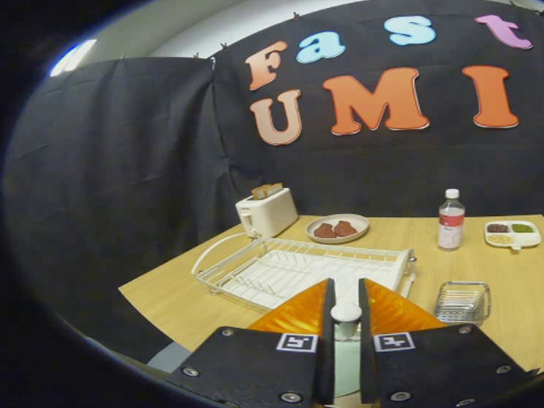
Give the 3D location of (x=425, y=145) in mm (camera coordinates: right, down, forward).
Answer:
(474, -221, 620)

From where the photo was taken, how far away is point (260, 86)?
104.6cm

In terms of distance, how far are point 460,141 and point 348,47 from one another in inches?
23.58

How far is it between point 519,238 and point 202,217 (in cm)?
131.2

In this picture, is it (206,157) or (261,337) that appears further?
(206,157)

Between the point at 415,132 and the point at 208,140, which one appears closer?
the point at 415,132

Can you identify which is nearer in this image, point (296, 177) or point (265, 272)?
point (265, 272)

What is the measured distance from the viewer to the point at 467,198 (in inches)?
22.30

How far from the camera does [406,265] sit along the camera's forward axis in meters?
0.375

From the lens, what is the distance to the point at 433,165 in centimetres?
61.9

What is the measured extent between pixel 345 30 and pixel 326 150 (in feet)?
1.987

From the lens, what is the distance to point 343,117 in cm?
79.8

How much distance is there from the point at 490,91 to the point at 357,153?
0.555 metres

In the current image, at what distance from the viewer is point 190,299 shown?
517mm

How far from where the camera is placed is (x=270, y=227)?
76.5 centimetres

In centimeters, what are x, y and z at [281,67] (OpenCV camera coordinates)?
(-0.6, -71.2, 93.1)

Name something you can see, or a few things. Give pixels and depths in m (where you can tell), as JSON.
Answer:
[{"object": "white toaster", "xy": [265, 212], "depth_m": 0.750}, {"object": "white divided tray", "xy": [513, 235], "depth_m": 0.344}, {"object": "white spoon", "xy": [346, 312]}, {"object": "white wire dish rack", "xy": [303, 266]}, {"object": "small wire basket", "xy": [462, 300]}, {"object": "plastic bottle", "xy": [451, 221], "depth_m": 0.398}]

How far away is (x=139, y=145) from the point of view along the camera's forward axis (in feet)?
3.364
